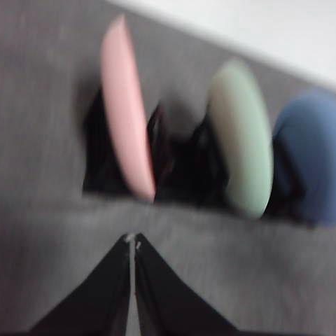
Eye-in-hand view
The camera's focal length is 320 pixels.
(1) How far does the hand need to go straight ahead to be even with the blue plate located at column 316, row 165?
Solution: approximately 28.3 centimeters
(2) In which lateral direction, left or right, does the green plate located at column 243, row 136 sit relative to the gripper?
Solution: right
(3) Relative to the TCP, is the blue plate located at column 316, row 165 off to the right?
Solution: yes
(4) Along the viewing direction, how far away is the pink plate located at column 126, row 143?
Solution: approximately 28.6 centimeters
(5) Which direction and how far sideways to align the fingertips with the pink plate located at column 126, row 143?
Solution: left: 0.7 centimeters
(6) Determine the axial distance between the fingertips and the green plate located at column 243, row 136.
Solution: approximately 21.2 centimeters
